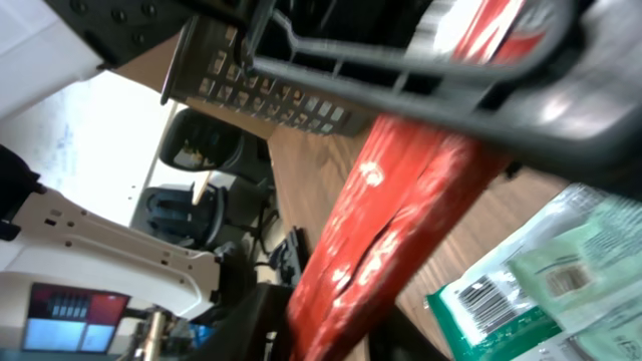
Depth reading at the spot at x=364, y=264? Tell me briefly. The depth is 2.5 inches.
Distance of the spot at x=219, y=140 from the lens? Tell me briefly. The spot at x=219, y=140 sits about 61.2 inches away.
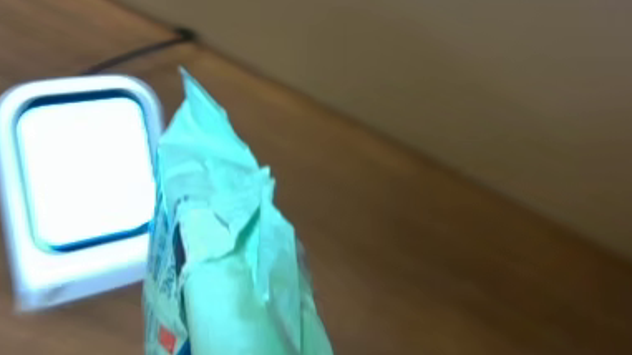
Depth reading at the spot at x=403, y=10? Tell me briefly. The depth is 14.0 inches.
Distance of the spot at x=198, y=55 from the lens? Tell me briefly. The spot at x=198, y=55 sits about 16.9 inches away.
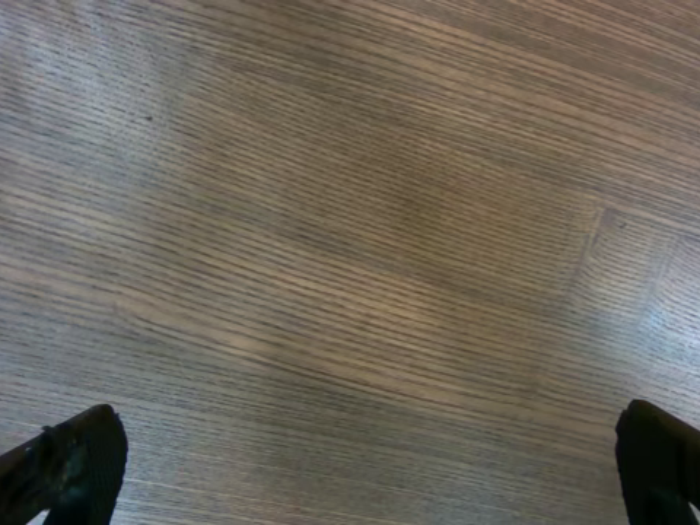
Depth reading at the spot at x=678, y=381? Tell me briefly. The depth is 7.8 inches.
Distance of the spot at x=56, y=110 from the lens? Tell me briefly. The spot at x=56, y=110 sits about 6.4 inches away.
